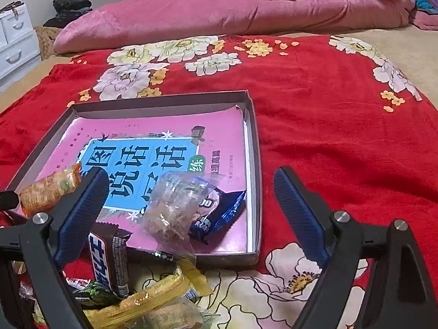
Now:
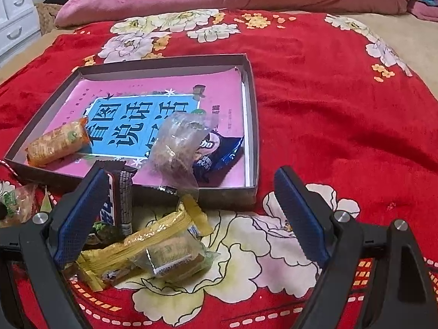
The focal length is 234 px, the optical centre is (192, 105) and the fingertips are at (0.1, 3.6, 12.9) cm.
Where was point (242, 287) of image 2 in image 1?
out of view
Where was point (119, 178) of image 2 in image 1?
[111, 244]
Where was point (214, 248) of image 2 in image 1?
[214, 309]
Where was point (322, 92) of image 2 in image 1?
[331, 130]
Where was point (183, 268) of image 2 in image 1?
out of view
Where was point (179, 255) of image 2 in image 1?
[176, 324]
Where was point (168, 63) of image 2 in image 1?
[165, 102]
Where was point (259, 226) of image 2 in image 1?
[261, 288]
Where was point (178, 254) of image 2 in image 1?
[175, 324]
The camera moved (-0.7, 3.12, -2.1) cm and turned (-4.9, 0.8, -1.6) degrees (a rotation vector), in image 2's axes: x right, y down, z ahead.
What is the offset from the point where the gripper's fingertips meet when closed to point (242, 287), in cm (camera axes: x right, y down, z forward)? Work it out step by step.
Match in image 1: out of view, so can't triangulate
Depth: about 12.5 cm
Right of the camera: about 3.5 cm
Down from the camera: about 12.9 cm
Offset = (right, down, depth) - fingertips = (3.5, 12.9, 12.5) - (0.1, 3.6, 12.9) = (3.4, 9.3, -0.4) cm
Is that point where the fingertips would close? no
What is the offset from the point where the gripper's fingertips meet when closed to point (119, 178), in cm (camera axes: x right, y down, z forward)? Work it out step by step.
Match in image 1: (111, 244)
Lens distortion: too large to triangulate
Depth: about 17.0 cm
Right of the camera: about -5.8 cm
Down from the camera: about 5.7 cm
Offset = (right, down, depth) - fingertips = (-5.8, 5.7, 17.0) - (0.1, 3.6, 12.9) = (-5.9, 2.1, 4.1) cm
Is that point where the fingertips would close? no
